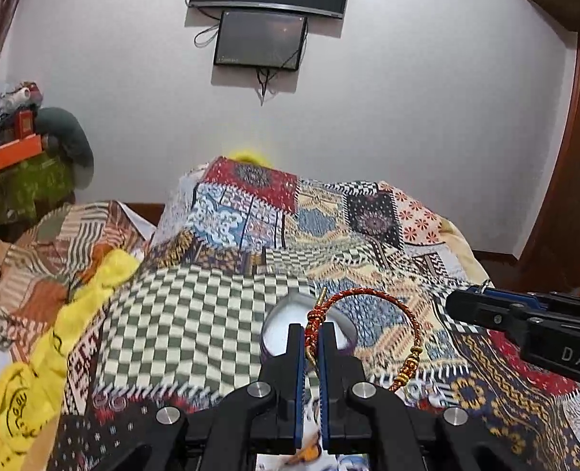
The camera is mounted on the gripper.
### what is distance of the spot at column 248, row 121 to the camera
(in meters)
1.4 meters

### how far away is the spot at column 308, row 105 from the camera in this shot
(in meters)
1.4 meters

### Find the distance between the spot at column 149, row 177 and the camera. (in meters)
1.5 meters

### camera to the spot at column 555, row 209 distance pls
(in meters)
1.4 meters

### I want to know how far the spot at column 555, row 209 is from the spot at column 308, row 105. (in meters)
1.8 meters

